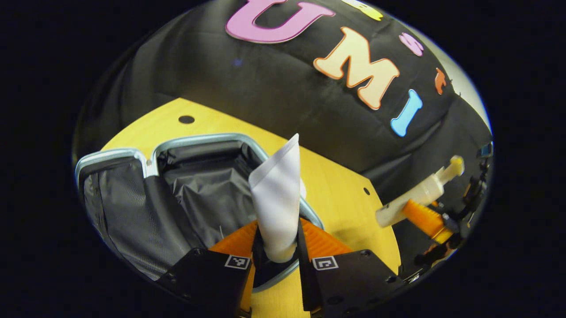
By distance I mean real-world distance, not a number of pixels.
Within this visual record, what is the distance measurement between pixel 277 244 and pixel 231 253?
0.140 ft

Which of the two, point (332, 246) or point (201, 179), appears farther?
point (201, 179)

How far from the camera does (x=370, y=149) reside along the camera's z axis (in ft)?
1.929

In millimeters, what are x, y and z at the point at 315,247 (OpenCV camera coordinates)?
(23, 69, 80)

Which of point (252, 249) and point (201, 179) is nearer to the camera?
point (252, 249)

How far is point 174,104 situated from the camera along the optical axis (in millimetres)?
361

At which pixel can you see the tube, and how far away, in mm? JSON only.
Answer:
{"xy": [276, 198], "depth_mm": 79}

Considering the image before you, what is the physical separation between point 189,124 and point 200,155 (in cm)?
18.9

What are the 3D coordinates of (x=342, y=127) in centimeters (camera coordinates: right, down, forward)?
(23.3, -15.0, 51.0)

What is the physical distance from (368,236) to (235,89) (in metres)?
0.733

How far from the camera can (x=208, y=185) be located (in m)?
0.263

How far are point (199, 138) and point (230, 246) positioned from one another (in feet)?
0.811

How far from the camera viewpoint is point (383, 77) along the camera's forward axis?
336 mm

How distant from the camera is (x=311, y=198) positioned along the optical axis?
0.391 meters

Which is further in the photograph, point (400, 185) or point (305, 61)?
point (400, 185)

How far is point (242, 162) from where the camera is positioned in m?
0.326

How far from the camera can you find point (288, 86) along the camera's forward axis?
0.389 meters

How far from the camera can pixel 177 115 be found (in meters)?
0.348
